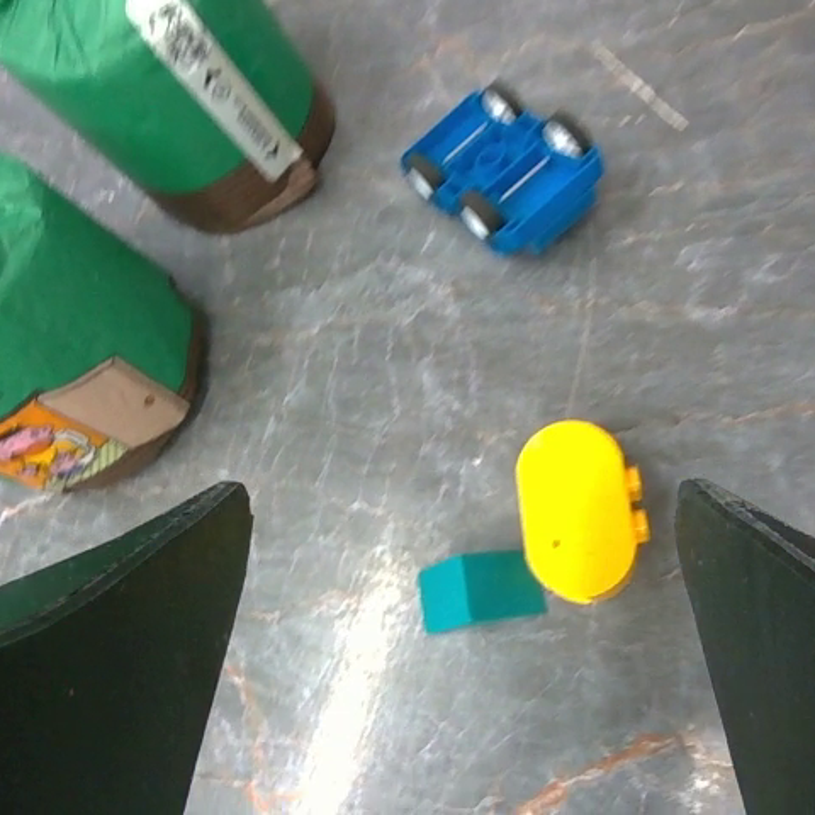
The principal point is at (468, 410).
(1) pos of the blue toy car relative to cam, x right, y down, z forward, in centimetres
Solution: 1.6, -10.6, 31.7
